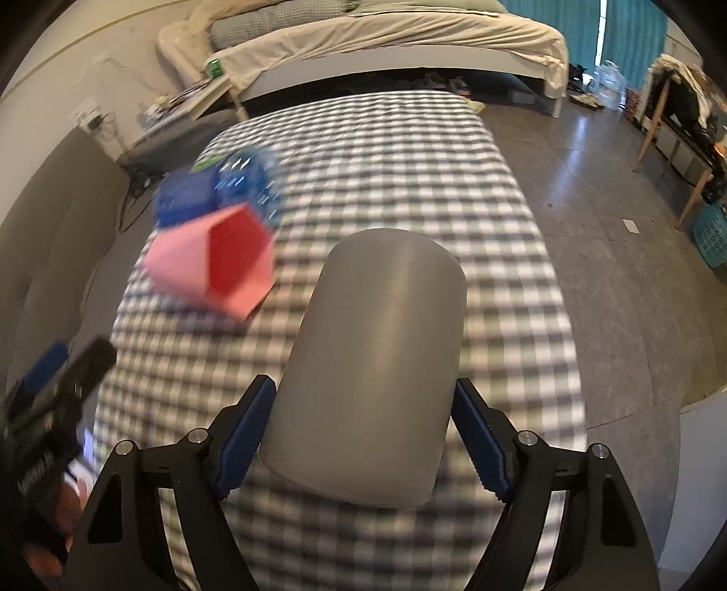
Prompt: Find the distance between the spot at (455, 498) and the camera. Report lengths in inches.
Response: ~4.4 in.

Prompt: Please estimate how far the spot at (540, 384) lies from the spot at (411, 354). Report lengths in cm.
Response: ~9.7 cm.

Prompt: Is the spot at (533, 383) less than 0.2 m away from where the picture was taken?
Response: Yes.

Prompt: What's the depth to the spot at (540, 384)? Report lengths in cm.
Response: ~13.0 cm.

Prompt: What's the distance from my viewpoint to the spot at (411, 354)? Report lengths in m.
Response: ~0.091 m.

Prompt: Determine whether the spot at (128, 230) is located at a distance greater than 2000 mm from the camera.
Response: No.

